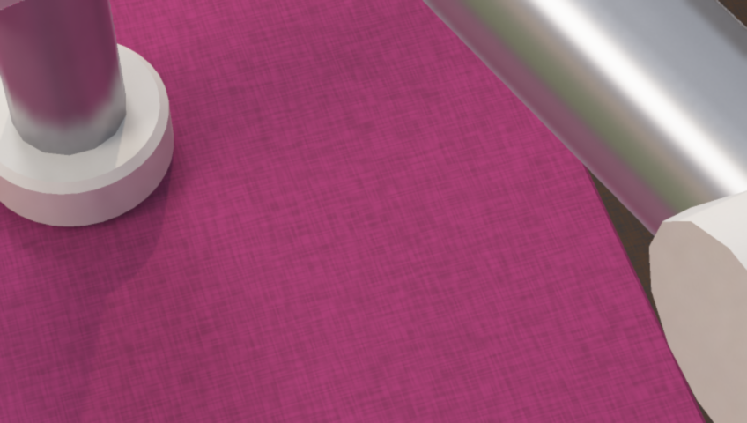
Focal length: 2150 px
<question>For this photo, is the spot at (555, 31) or the spot at (99, 16) closer to the camera?</question>
<answer>The spot at (555, 31).</answer>
<question>Tell me the distance from the camera to the spot at (243, 191).</question>
<answer>105.1 cm.</answer>
<question>What's the camera depth reading for the spot at (728, 249)?</question>
<answer>50.9 cm.</answer>
<question>The spot at (619, 206) and the spot at (283, 7): which is further from the camera?</question>
<answer>The spot at (619, 206).</answer>
<question>depth of the spot at (155, 145)</question>
<answer>102.8 cm.</answer>
<question>Find the real distance, not the image one, between the spot at (728, 249) and the spot at (619, 206).</question>
<answer>154.7 cm.</answer>
<question>Between the spot at (283, 7) and the spot at (99, 16), how far is it?</question>
<answer>17.3 cm.</answer>
